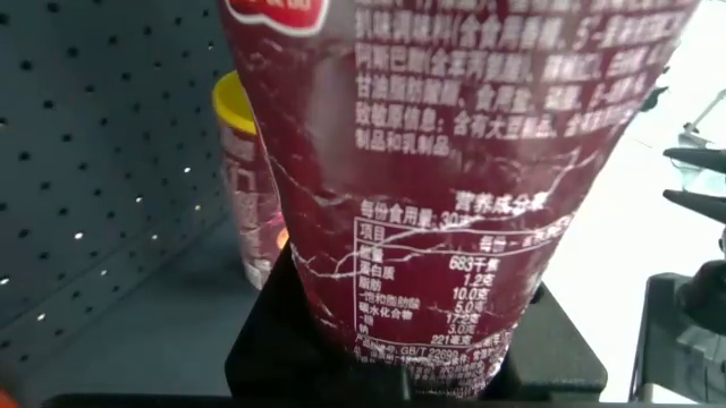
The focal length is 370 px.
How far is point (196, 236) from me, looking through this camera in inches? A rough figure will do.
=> The camera is separated from point (196, 236) by 14 inches.
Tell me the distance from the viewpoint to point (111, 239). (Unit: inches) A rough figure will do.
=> From the lens, point (111, 239) is about 11 inches away.
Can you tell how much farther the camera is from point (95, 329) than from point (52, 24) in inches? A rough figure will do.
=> Relative to point (52, 24), point (95, 329) is further back by 3 inches.
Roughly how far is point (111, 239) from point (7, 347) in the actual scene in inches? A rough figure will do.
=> The Euclidean distance from point (111, 239) to point (7, 347) measures 3 inches.
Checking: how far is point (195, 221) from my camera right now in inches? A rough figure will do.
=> The camera's distance to point (195, 221) comes out to 14 inches.
